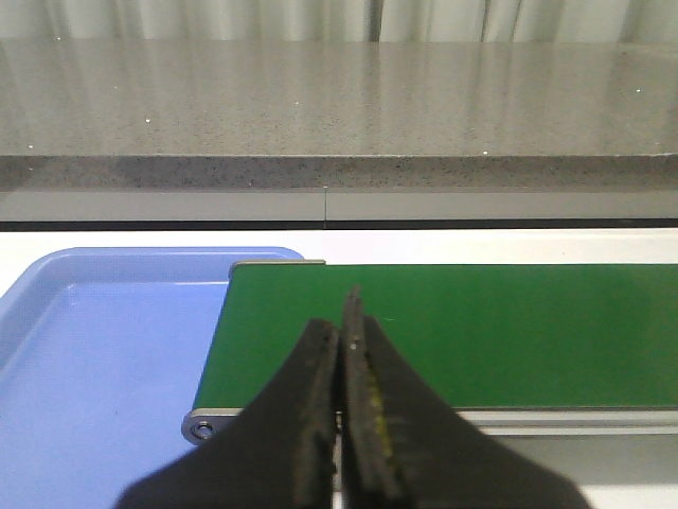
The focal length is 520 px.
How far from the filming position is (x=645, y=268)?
0.430 meters

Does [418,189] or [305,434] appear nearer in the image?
[305,434]

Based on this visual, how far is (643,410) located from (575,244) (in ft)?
1.018

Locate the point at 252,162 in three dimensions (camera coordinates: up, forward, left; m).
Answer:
(0.075, 0.571, 0.096)

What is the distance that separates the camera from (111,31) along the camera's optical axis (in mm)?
1046

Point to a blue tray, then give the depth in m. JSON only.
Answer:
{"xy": [96, 339], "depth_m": 0.447}

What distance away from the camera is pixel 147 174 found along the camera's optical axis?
22.63 inches

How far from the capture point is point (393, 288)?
40.6 centimetres

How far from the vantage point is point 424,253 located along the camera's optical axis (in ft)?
1.893

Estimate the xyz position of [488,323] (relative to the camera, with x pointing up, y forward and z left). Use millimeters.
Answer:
(-66, 369, -106)

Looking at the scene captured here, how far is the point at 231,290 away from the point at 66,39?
93.8 cm

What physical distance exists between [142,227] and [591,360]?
488 mm

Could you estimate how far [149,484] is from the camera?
2.33 inches

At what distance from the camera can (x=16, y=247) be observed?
572 millimetres

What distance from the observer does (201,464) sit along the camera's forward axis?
63 mm

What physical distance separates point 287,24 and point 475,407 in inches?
36.65

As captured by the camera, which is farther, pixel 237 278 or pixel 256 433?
pixel 237 278
